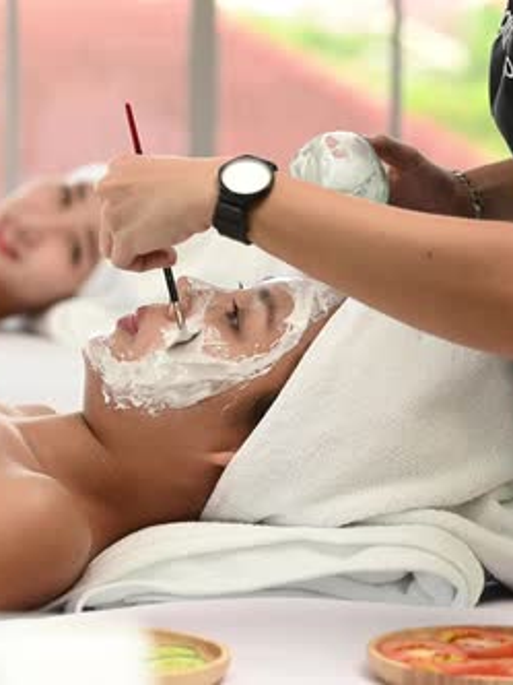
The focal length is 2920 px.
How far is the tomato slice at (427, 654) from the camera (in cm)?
210.3
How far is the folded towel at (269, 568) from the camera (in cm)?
229.1
